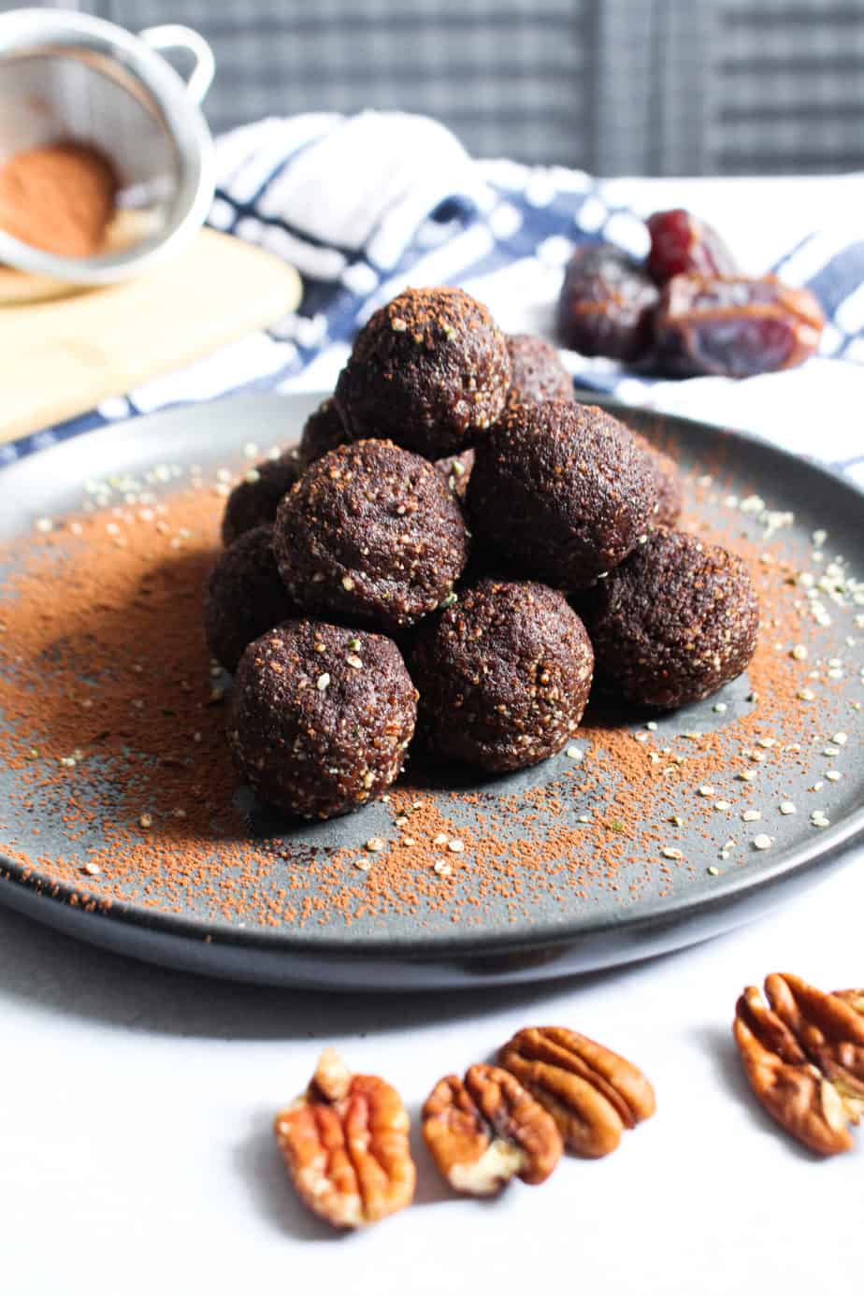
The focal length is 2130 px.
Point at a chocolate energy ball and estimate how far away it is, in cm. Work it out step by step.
Position in the image: (322, 717)
Endpoints: (295, 813), (342, 628)
Apparent span = sqrt((342 - 295)**2 + (813 - 628)**2) = 191 px
Actual span ~ 3.2 cm
Distance = focal length * actual span / apparent span = 2130 * 3.2 / 191 = 35.7 cm
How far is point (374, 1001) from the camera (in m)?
0.334
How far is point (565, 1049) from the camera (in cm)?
32.0
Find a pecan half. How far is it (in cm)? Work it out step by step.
Position in the image: (347, 1145)
Endpoints: (322, 1054), (369, 1222)
Apparent span = sqrt((369 - 322)**2 + (1222 - 1054)**2) = 174 px
Actual span ~ 2.5 cm
Distance = focal length * actual span / apparent span = 2130 * 2.5 / 174 = 30.6 cm
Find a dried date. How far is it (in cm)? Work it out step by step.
Position in the image: (733, 326)
Endpoints: (657, 329), (823, 323)
Apparent span = sqrt((823 - 657)**2 + (329 - 323)**2) = 166 px
Actual span ~ 4.2 cm
Distance = focal length * actual span / apparent span = 2130 * 4.2 / 166 = 53.9 cm
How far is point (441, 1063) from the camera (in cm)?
32.4
